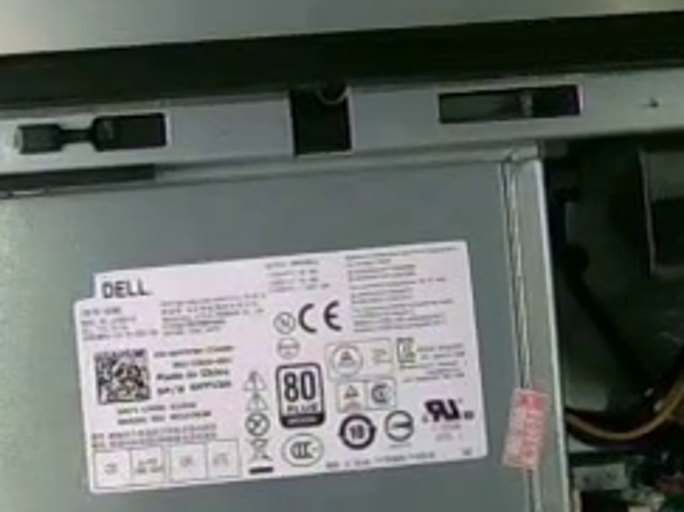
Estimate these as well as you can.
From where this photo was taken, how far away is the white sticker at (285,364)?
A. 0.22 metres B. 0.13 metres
A. 0.22 metres
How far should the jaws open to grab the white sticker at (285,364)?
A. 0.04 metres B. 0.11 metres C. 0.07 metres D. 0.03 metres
A. 0.04 metres
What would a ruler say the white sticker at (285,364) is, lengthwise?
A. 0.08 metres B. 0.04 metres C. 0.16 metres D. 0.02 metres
A. 0.08 metres
